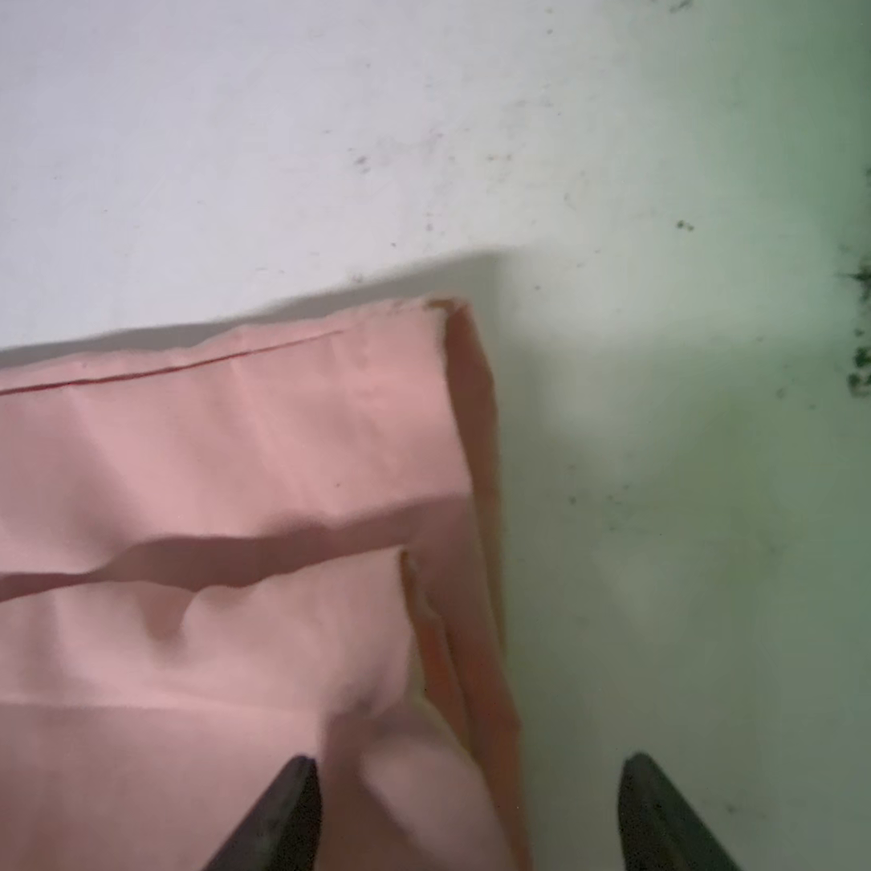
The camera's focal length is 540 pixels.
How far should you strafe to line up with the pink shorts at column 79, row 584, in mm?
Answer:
84 mm to the left
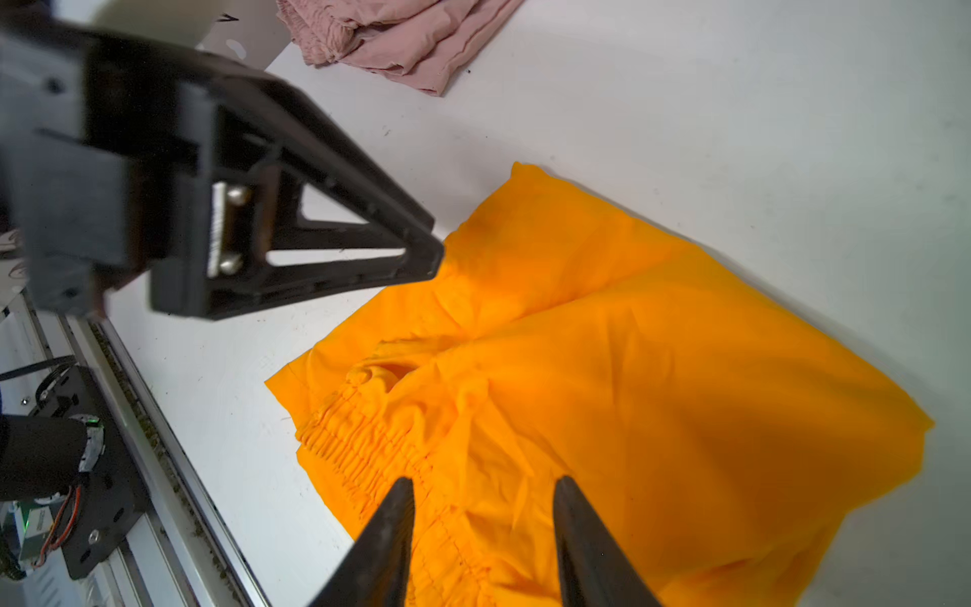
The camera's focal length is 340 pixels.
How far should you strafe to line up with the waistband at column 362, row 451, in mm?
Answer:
70 mm to the left
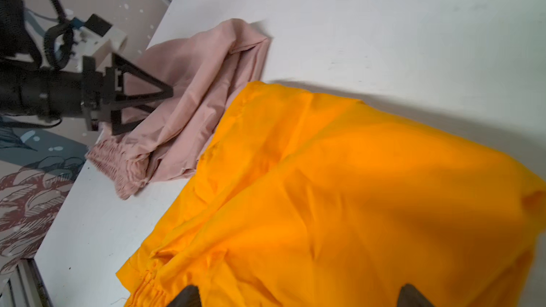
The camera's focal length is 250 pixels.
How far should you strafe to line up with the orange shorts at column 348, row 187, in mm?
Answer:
34 mm to the right
